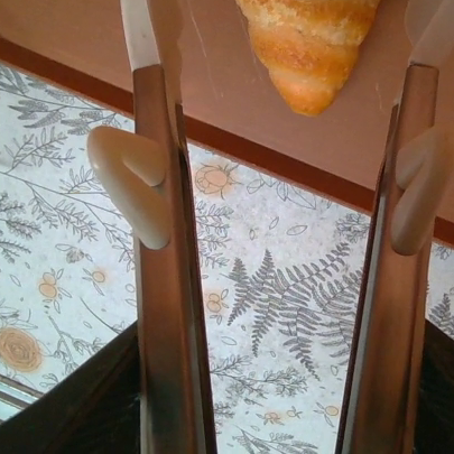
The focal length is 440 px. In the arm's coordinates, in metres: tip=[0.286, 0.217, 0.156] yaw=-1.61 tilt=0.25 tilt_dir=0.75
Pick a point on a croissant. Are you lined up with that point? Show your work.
Croissant: pixel (313, 6)
Where the gripper would land: (323, 174)
Error right in the picture ~ -0.002 m
Error up in the picture ~ 0.077 m
Picture right, in the arm's axes = (cos(yaw), sin(yaw)) = (cos(-1.61), sin(-1.61)) = (-0.039, -0.999)
Picture up, in the arm's axes = (-sin(yaw), cos(yaw)) = (0.999, -0.039)
Move = error right * picture right + error up * picture up = -0.002 * (-0.039, -0.999) + 0.077 * (0.999, -0.039) = (0.077, -0.001) m
New position = tip + move = (0.286, 0.217) + (0.077, -0.001) = (0.363, 0.216) m
Distance to move = sqrt(0.077**2 + (-0.001)**2) = 0.077 m
Lined up (within 0.02 m)? 0.077 >= 0.02, so no
